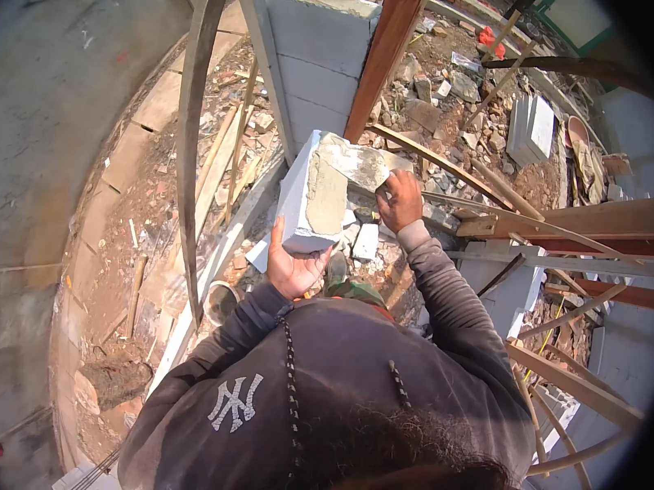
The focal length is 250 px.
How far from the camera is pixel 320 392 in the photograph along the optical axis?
200 millimetres

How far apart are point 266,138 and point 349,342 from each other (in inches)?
64.14

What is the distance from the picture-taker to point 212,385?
231mm

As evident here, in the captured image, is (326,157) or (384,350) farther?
(326,157)

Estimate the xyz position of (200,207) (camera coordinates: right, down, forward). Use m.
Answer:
(-0.824, -0.250, 1.496)

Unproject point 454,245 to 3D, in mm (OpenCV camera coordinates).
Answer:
(795, 5, 1428)

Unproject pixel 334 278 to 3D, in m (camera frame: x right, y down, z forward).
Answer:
(0.043, 0.176, 1.336)

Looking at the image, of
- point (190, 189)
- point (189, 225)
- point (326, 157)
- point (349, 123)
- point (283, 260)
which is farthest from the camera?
point (349, 123)

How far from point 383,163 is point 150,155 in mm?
1995

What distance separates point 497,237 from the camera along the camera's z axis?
999 millimetres

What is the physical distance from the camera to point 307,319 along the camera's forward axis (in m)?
0.365

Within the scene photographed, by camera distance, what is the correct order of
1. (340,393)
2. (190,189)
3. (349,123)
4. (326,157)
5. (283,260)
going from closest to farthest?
1. (340,393)
2. (326,157)
3. (283,260)
4. (190,189)
5. (349,123)

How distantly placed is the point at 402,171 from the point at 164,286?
1.497m

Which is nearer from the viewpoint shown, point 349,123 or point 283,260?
point 283,260

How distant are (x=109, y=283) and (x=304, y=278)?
2042mm

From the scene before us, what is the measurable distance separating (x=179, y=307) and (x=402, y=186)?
4.914ft

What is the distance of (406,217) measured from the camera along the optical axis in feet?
1.563

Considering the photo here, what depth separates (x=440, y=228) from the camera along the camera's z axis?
141.2 centimetres

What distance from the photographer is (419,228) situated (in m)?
0.487

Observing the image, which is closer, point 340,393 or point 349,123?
point 340,393

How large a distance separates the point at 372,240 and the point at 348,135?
0.777m

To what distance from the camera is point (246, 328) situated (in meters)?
0.394

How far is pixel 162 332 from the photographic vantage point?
1445 mm
